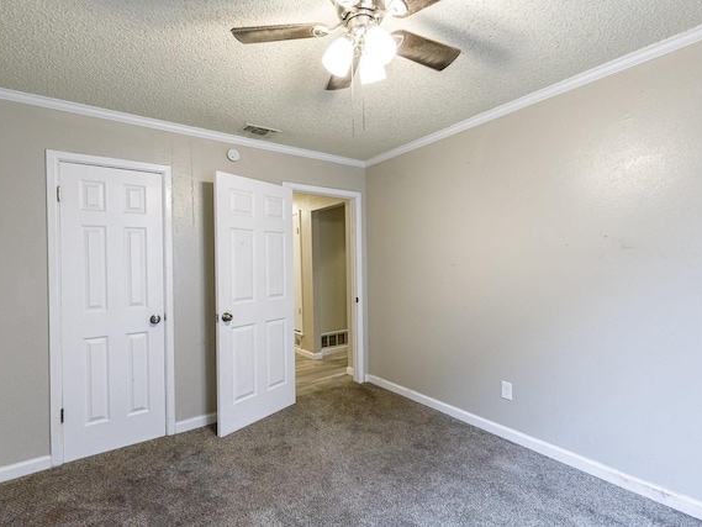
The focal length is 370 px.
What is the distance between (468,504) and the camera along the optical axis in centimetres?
196

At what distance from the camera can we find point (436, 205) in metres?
3.18

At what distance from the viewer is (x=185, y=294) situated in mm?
2953

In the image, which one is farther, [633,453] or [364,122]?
[364,122]

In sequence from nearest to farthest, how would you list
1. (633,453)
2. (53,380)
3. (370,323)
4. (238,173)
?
(633,453)
(53,380)
(238,173)
(370,323)

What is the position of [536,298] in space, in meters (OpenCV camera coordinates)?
(1.24, 0.23, 2.46)

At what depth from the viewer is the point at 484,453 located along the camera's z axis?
245cm

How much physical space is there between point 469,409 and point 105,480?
98.2 inches

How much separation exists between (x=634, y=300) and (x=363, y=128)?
7.17ft

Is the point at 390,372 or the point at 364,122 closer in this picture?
the point at 364,122

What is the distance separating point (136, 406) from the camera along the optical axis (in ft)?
9.01

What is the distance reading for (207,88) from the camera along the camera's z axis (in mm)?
2308

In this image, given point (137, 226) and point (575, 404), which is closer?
point (575, 404)

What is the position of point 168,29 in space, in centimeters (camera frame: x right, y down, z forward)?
(-84, -108, 174)

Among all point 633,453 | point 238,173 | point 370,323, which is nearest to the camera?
point 633,453

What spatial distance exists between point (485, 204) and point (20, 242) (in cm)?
312

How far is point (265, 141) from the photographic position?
3289 millimetres

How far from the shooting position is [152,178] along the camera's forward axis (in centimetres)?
282

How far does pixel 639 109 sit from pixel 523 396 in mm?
1878

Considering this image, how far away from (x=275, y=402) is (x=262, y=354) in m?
0.46

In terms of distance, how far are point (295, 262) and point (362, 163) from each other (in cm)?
209

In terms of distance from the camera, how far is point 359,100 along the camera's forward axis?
2.48 metres

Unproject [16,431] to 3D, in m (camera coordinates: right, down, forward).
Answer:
(-2.06, 1.04, 2.36)
